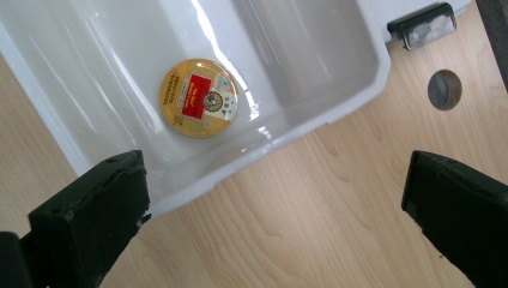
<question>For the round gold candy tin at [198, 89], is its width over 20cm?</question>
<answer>no</answer>
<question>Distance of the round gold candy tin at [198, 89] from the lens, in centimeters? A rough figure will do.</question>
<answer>roughly 23cm</answer>
